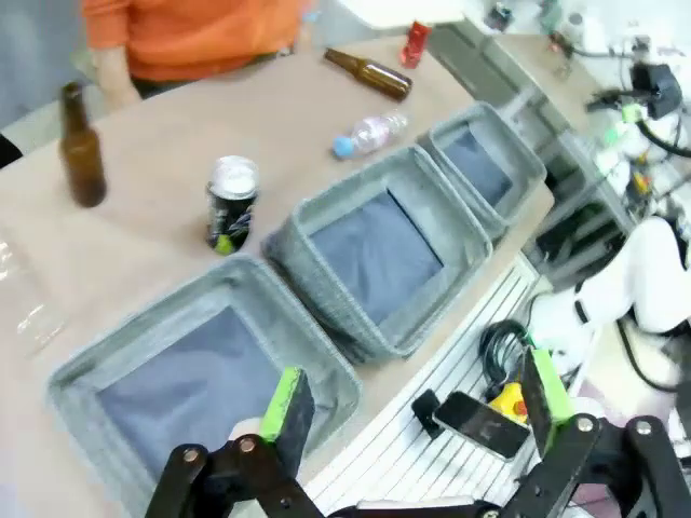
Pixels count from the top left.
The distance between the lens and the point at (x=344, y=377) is 428 millimeters.
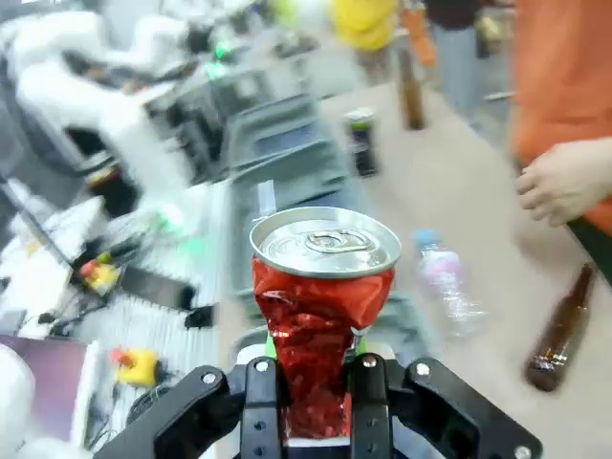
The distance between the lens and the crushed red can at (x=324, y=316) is 98 millimeters.
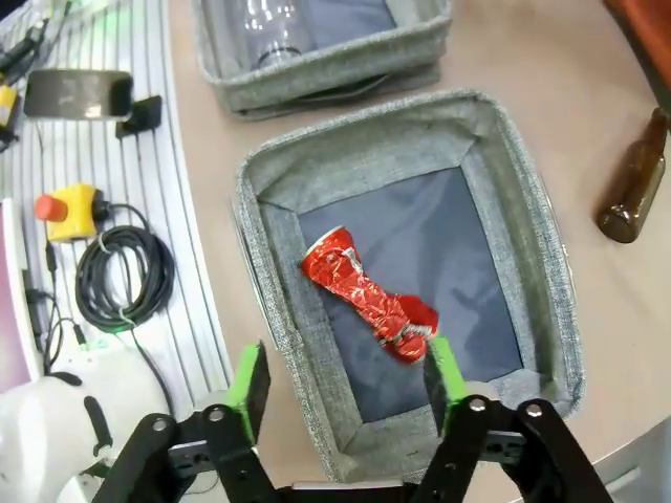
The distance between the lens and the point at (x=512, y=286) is 324 millimeters.
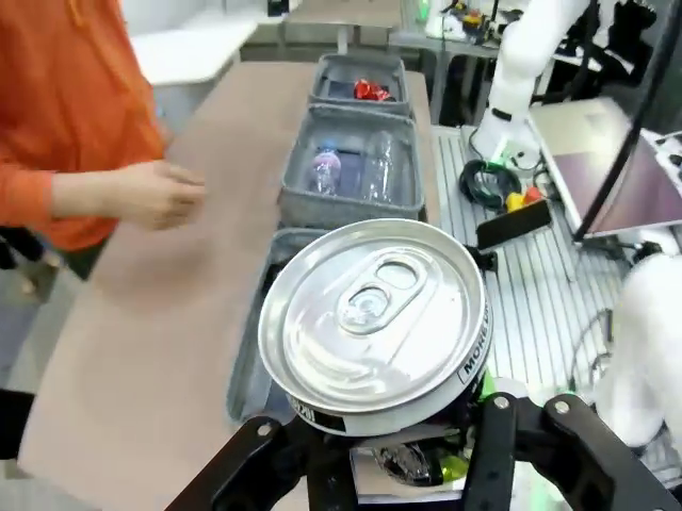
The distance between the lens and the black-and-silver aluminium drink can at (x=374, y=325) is 91 millimeters.
